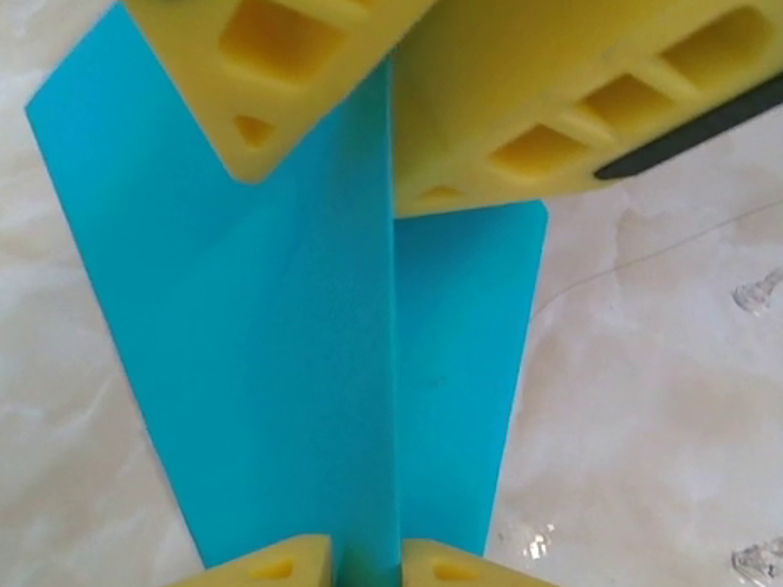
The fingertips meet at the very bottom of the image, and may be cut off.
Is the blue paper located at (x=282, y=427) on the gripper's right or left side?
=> Looks like left.
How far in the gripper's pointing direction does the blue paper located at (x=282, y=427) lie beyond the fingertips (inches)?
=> 0.9 in forward.
